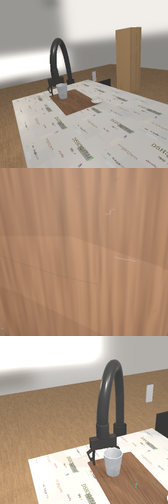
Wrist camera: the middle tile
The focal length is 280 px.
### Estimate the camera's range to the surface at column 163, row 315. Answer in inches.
about 4.1 inches

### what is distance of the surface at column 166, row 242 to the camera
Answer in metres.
about 0.088 metres

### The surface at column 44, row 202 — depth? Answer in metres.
about 0.077 metres

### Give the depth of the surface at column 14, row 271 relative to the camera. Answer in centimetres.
about 9.0 centimetres

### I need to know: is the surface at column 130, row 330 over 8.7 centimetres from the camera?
yes

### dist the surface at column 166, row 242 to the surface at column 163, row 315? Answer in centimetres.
about 3.1 centimetres

